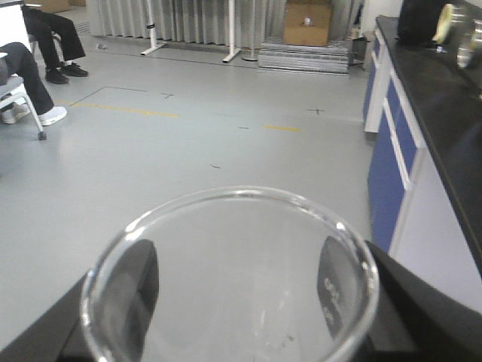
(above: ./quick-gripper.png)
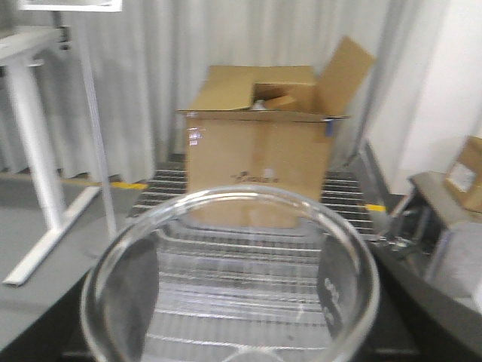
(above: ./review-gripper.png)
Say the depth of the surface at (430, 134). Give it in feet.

5.6 ft

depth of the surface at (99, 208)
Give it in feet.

6.2 ft

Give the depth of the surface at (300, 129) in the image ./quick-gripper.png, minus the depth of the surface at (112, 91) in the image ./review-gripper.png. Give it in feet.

3.2 ft

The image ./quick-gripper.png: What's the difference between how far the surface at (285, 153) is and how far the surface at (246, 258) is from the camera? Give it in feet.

7.6 ft

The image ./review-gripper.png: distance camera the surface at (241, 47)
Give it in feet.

5.7 ft

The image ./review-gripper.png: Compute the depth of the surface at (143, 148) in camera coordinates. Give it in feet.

6.3 ft

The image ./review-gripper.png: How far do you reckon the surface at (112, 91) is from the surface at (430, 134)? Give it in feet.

4.9 ft

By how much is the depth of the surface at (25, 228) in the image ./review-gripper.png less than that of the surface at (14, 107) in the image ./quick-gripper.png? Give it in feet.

3.3 ft

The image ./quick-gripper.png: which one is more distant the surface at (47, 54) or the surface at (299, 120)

the surface at (47, 54)

